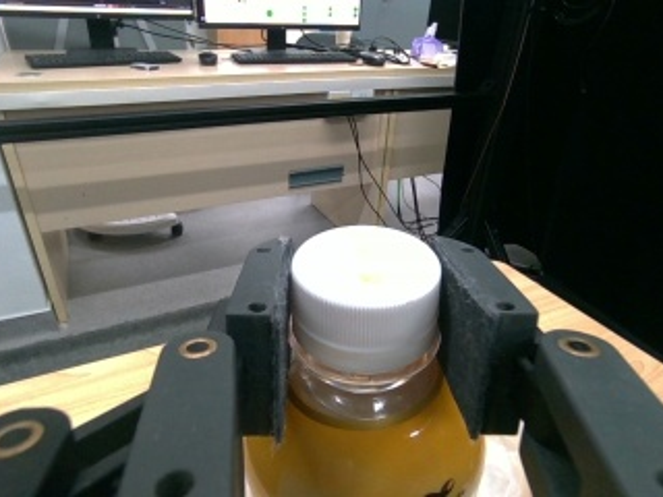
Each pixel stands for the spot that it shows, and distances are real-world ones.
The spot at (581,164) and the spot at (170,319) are 142 centimetres apart.
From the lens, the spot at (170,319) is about 147 centimetres away.
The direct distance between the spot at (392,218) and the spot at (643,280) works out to 91 centimetres.
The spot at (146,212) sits 141 centimetres from the camera.
